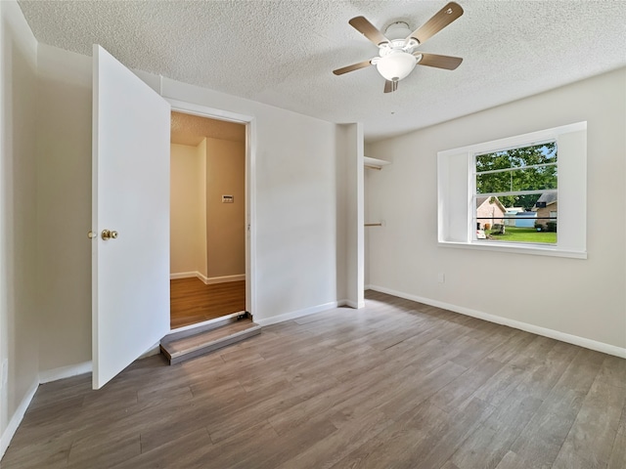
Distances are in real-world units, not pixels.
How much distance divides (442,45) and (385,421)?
2551 millimetres

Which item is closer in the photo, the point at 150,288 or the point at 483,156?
the point at 150,288

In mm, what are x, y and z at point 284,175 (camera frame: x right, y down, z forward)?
(-338, -693, 3178)

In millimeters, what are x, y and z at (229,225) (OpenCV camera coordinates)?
(-1525, -169, 4949)

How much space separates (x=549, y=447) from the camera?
55.8 inches

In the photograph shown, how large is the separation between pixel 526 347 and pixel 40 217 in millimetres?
4142

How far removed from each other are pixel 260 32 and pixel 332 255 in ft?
8.32

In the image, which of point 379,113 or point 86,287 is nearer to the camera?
point 86,287

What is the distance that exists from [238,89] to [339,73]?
121 centimetres

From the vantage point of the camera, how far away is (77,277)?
6.75 ft

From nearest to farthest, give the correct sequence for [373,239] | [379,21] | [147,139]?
1. [379,21]
2. [147,139]
3. [373,239]

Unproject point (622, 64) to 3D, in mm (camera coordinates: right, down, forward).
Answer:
(2539, -1392, 2227)

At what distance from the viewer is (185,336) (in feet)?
8.48

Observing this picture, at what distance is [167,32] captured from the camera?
1845 mm

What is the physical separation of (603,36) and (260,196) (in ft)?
9.73

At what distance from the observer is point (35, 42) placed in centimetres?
190

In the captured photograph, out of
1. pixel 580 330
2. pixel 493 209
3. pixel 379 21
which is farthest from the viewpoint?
pixel 493 209

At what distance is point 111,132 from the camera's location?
66.9 inches

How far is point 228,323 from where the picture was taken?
289 cm

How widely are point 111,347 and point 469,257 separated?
3.65 m

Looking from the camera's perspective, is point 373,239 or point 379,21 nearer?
point 379,21

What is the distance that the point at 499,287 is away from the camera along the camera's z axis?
3115 millimetres

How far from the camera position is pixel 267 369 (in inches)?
84.6
